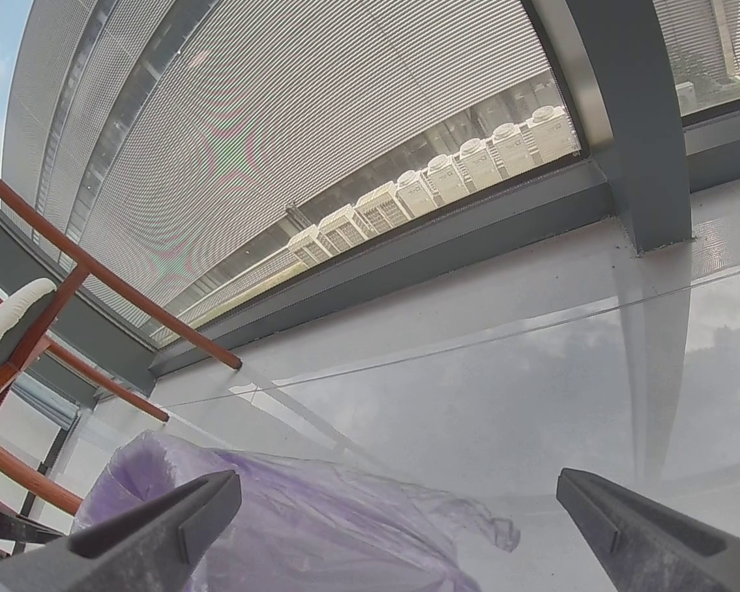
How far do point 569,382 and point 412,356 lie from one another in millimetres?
193

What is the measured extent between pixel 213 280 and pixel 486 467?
721mm

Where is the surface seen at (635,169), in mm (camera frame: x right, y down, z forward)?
(225, -112, 230)

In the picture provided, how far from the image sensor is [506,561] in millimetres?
201

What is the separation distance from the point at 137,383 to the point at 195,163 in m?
0.908

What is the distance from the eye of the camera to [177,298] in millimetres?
862

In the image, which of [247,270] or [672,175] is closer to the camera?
[672,175]

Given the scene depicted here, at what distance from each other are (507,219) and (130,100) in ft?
2.083

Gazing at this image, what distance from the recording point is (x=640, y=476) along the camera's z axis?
17.8 centimetres

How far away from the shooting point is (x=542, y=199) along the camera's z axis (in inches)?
14.52

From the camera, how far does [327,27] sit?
0.354 m

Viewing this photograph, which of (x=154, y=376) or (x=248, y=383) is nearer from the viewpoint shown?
(x=248, y=383)

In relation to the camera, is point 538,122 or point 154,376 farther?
point 154,376

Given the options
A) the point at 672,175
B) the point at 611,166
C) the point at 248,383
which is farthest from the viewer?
the point at 248,383

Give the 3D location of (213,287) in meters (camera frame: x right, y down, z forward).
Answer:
(-0.382, -0.023, 0.790)

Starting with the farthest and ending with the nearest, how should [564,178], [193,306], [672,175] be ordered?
[193,306] → [564,178] → [672,175]

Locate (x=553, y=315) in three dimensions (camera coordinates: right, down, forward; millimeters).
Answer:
(188, 19, 316)

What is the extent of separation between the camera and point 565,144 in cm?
37.6

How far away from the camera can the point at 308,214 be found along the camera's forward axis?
57.5cm

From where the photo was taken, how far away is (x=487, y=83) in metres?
0.358

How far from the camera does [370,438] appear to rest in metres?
0.368

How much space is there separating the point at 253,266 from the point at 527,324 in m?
0.564

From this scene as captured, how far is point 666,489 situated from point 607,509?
0.204m
